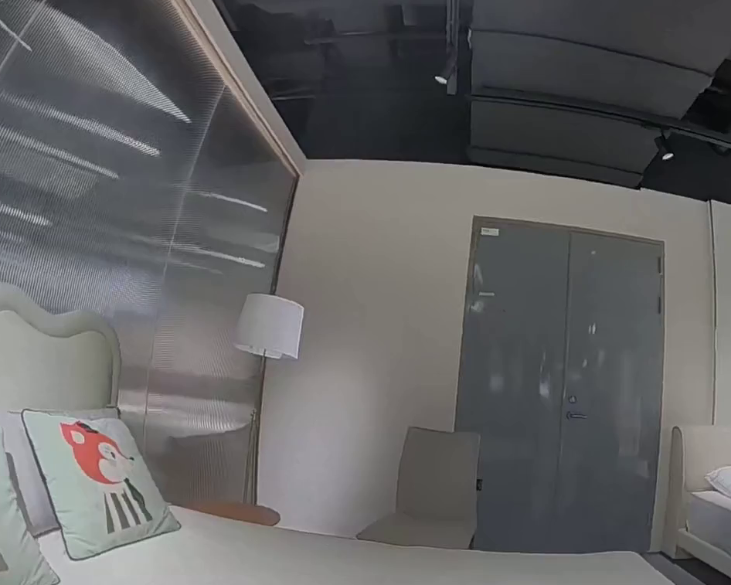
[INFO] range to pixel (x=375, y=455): 2.79 metres
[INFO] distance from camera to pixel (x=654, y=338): 2.57 metres
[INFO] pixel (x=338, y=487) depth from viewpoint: 2.78 metres
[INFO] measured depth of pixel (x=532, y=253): 2.93 metres
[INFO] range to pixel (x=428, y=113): 3.45 metres
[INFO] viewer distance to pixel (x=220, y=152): 2.45 metres
